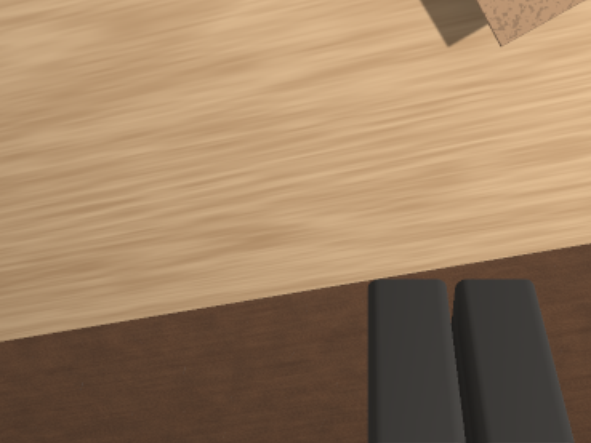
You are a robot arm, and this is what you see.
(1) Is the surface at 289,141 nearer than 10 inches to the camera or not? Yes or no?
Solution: No
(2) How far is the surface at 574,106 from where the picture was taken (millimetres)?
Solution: That's 380 millimetres.
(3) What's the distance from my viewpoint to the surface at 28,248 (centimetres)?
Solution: Roughly 47.5 centimetres.
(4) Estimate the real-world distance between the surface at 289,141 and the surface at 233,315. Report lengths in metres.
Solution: Roughly 1.439 metres.
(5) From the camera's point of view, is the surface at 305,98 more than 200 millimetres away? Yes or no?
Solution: Yes
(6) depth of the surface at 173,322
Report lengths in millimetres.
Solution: The depth is 1842 millimetres.
